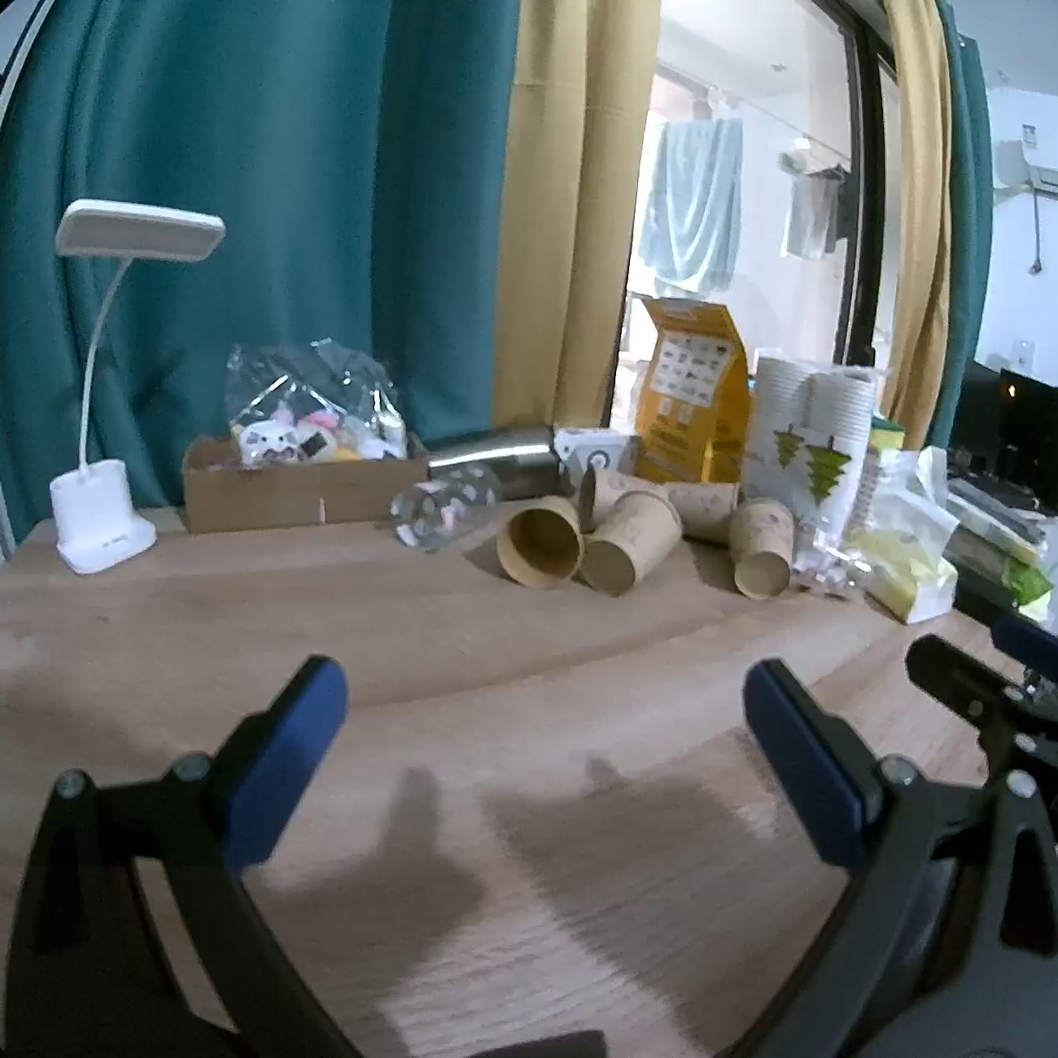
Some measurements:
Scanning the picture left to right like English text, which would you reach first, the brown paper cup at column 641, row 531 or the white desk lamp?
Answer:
the white desk lamp
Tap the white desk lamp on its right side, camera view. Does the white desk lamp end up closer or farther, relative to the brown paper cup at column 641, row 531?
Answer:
farther
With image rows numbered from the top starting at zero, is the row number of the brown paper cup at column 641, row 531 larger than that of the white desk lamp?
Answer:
yes
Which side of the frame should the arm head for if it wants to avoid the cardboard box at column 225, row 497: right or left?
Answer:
right
